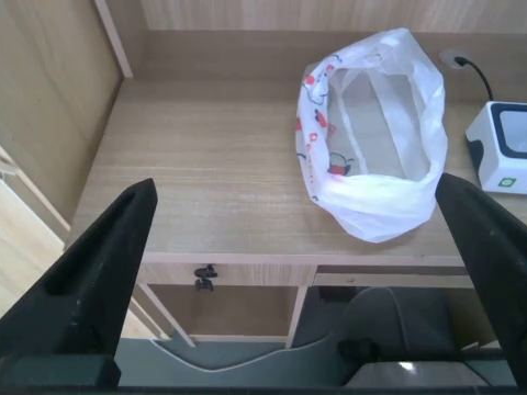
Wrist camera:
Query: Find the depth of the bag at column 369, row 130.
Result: ~53.4cm.
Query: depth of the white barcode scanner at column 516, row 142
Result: ~44.9cm.
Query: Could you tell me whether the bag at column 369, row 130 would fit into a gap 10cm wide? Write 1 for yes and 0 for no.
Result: 0
